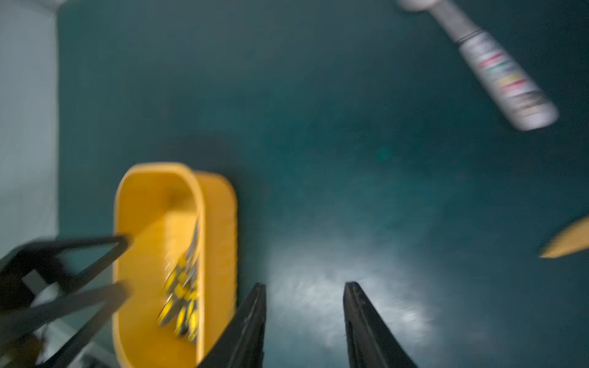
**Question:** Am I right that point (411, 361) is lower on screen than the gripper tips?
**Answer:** Yes.

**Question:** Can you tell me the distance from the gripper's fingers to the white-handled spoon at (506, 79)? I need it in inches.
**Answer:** Around 9 inches, I'd say.

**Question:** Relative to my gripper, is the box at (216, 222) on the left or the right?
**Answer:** My answer: left.

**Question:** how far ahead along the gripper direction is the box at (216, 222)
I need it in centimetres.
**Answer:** Close to 13 centimetres.

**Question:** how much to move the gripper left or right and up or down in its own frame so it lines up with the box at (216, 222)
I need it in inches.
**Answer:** Move 4 inches to the left and 2 inches down.

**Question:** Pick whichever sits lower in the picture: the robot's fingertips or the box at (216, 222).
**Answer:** In the picture, the robot's fingertips appear lower than the box at (216, 222).

